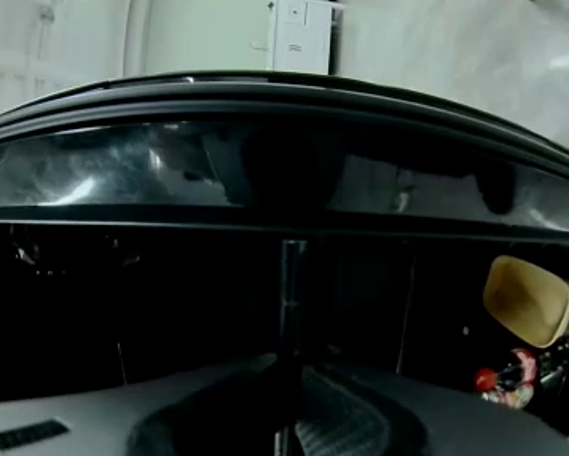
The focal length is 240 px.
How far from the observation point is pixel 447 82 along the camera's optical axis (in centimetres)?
78.9

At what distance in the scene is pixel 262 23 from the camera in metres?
2.45

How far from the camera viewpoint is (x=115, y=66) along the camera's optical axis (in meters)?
2.33

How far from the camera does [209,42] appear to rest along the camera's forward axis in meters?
2.51

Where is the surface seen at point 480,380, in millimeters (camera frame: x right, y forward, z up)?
(255, 227, -195)

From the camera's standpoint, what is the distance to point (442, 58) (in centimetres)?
79.4

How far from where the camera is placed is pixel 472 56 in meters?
0.63

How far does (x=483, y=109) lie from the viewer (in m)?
0.63

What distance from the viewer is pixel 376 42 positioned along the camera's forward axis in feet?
4.64

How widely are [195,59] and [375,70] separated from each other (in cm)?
226.2

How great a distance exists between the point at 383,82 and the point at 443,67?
2.118 ft

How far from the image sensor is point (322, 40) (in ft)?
7.17

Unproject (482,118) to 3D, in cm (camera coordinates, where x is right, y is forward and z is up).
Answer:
(37.1, 35.9, 20.9)

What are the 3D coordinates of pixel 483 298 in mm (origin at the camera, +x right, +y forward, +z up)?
(371, 363, -129)

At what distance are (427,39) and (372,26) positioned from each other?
86.9 cm

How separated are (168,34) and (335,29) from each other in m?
2.09
